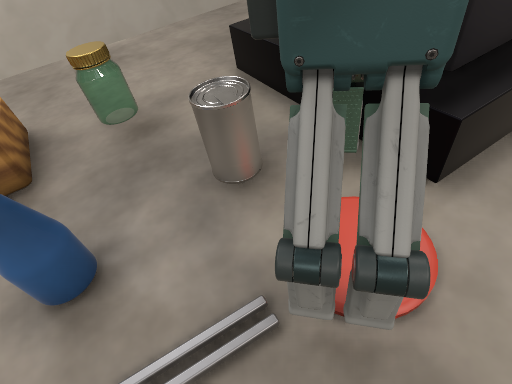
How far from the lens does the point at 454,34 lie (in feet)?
0.34

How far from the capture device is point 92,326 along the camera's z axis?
0.23 m

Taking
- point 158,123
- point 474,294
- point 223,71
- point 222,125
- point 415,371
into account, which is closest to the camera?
point 415,371

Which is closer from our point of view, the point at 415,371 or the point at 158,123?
the point at 415,371

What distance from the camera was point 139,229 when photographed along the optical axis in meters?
0.29

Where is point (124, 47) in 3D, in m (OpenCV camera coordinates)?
(-0.304, -0.334, 0.693)

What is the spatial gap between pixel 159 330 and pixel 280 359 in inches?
3.56

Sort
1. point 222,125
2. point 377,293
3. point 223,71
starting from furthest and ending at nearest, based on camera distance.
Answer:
1. point 223,71
2. point 222,125
3. point 377,293

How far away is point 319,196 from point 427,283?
0.05 meters

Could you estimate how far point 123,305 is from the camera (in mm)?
238

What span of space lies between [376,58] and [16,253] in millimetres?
245

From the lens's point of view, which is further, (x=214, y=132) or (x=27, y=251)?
(x=214, y=132)

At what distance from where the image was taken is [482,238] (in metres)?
0.23

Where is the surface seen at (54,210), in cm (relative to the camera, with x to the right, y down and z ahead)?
(-22.1, 2.0, 32.9)

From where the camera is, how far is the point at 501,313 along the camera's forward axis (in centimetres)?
19.6

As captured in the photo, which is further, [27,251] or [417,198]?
[27,251]

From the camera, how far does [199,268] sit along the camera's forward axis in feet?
0.83

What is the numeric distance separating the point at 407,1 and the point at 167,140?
13.36 inches

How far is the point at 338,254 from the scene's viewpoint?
0.417ft

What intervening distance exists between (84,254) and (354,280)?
22.2 centimetres

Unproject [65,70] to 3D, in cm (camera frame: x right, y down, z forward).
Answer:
(-40.7, -25.9, 64.0)

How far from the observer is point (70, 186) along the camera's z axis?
355 mm

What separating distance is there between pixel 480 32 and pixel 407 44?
0.767ft
